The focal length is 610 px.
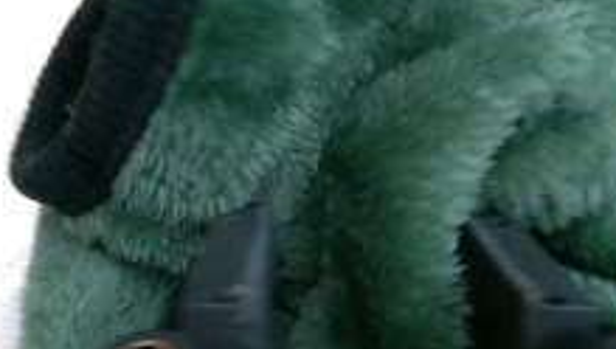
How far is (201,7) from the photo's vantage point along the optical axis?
8.9cm

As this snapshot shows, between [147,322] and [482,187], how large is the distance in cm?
5.5

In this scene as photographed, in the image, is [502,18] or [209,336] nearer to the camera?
[209,336]

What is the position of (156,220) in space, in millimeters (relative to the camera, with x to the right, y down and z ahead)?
(-23, 7, 92)

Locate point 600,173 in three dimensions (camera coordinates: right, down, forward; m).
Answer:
(0.044, 0.000, 0.092)

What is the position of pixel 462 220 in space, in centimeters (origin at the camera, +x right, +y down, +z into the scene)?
(2.3, 0.7, 8.9)

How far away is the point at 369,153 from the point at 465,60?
0.020 m

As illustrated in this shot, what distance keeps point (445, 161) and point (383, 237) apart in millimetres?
14

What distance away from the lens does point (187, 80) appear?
90 millimetres

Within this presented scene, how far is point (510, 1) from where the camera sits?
0.316 ft

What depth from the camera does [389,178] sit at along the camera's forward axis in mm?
90

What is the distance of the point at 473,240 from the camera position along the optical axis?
87 millimetres

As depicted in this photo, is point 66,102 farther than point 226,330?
Yes

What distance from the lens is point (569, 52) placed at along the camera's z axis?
9.0 centimetres

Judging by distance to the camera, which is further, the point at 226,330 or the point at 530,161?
the point at 530,161

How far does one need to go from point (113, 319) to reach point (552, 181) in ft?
0.227

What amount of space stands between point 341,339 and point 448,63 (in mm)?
45

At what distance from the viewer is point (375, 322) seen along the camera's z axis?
88mm

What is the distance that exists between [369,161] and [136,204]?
0.117ft

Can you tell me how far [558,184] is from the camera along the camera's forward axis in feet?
0.302

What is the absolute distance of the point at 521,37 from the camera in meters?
0.092
